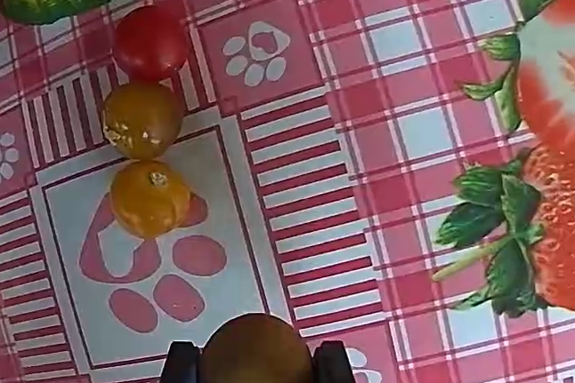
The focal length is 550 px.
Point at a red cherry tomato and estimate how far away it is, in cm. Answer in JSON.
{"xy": [150, 39], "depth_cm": 13.9}
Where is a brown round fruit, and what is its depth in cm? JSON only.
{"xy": [255, 368], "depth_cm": 10.8}
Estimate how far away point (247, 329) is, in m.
0.112
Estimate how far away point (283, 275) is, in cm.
15.0
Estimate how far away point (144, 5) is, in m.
0.157
